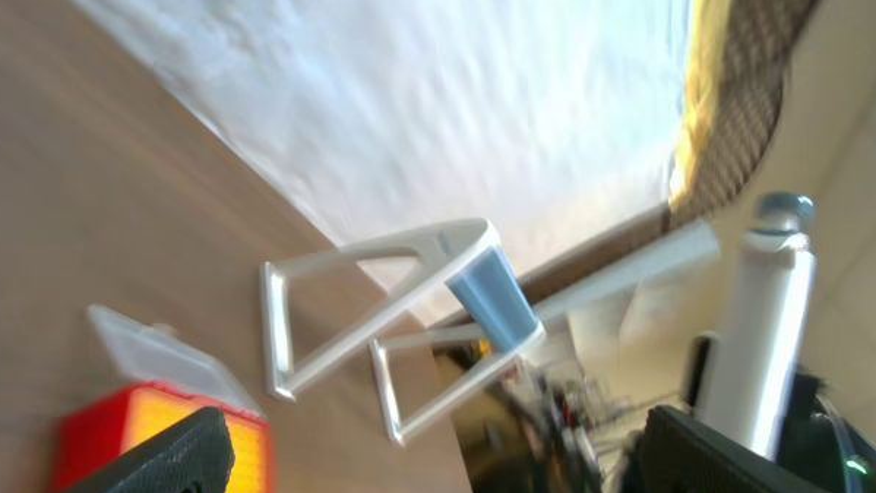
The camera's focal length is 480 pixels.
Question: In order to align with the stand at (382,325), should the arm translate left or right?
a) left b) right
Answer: a

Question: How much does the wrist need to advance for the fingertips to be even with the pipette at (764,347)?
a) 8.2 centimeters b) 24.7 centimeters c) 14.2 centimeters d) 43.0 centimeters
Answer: c

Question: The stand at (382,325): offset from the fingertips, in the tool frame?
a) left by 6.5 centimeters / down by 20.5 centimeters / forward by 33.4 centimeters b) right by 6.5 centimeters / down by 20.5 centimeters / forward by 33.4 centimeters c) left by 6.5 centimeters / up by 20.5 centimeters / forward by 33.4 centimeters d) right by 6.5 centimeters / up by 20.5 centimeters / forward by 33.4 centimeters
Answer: a

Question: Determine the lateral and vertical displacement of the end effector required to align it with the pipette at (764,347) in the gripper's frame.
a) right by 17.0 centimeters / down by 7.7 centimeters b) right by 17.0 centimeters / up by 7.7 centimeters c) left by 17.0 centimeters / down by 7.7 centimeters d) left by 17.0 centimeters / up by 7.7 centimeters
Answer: a

